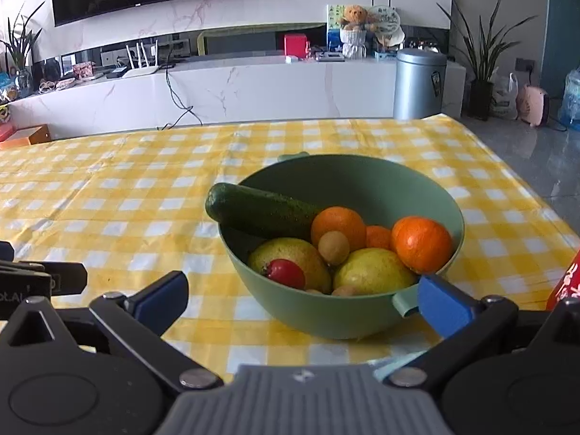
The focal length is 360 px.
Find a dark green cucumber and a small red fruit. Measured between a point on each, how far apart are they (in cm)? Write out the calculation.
Dark green cucumber: pixel (262, 210), depth ≈ 27.2 cm
Small red fruit: pixel (286, 273), depth ≈ 23.2 cm
Offset in the image plane ≈ 4.4 cm
Depth offset = 27.2 − 23.2 = 4.0 cm
Straight-line distance = √(offset in the image plane² + depth offset²) = √(4.4² + 4.0²) = 5.9 cm
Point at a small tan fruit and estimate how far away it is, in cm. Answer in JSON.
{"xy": [334, 247], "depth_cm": 26.7}
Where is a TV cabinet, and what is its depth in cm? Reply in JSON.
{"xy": [215, 93], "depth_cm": 177.4}
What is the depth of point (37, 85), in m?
1.84
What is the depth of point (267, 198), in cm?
27.9
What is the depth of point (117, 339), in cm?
6.5
